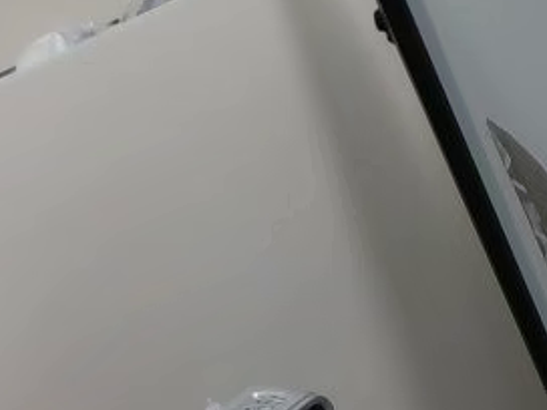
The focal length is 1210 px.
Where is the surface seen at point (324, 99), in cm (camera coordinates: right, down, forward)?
(4.6, -9.5, 109.8)

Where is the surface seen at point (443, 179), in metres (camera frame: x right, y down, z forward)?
(0.154, -0.023, 1.100)

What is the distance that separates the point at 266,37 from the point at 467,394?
37.4cm

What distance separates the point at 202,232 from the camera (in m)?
1.104

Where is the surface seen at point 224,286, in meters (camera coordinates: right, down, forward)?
(-0.044, 0.074, 1.105)

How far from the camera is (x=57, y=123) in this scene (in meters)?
1.102

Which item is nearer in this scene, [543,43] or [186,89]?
[543,43]

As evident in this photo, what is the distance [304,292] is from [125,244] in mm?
165

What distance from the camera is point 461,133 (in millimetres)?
923

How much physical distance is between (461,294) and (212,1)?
34.6cm

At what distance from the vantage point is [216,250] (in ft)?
3.623

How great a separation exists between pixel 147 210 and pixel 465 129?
0.327 meters

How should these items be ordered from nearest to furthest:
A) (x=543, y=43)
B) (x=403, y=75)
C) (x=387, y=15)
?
1. (x=543, y=43)
2. (x=387, y=15)
3. (x=403, y=75)

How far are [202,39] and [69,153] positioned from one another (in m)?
0.155

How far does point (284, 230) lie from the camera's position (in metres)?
1.103

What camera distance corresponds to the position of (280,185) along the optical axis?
1102mm

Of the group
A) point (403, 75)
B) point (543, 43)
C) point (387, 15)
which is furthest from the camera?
point (403, 75)

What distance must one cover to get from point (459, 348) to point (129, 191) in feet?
1.084

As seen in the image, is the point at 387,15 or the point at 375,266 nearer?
the point at 387,15

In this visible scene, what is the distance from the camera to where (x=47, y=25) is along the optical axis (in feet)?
4.019

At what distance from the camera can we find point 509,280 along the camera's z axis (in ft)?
3.141

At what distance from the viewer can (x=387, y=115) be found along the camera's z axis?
1.097 meters

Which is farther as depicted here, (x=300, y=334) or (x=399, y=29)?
(x=300, y=334)
